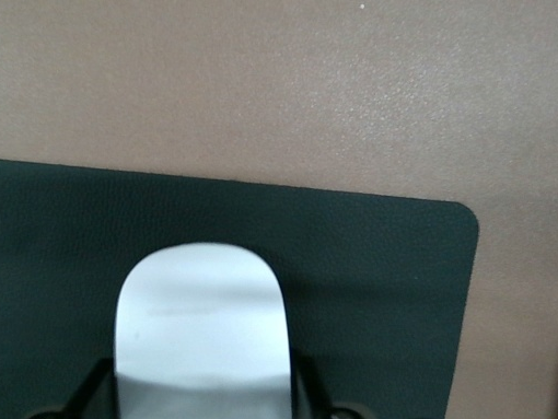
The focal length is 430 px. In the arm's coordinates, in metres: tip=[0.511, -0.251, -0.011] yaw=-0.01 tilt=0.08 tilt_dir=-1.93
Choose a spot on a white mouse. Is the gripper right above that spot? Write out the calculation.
White mouse: at (202, 341)
Spot straight below the gripper: (207, 375)
Error right in the image ≈ 0.002 m
Error up in the image ≈ 0.023 m
Image right, in the arm's axes = (cos(yaw), sin(yaw)) = (cos(-0.01), sin(-0.01)) = (1.000, -0.010)
Image up, in the arm's axes = (-sin(yaw), cos(yaw)) = (0.010, 1.000)
Move = error right × image right + error up × image up = 0.002 × (1.000, -0.010) + 0.023 × (0.010, 1.000) = (0.002, 0.023) m
New position = tip + move = (0.511, -0.251) + (0.002, 0.023) = (0.513, -0.228) m
Length of the move = √(0.002² + 0.023²) = 0.023 m
Lined up (within 0.02 m)? 0.023 ≥ 0.02, so no
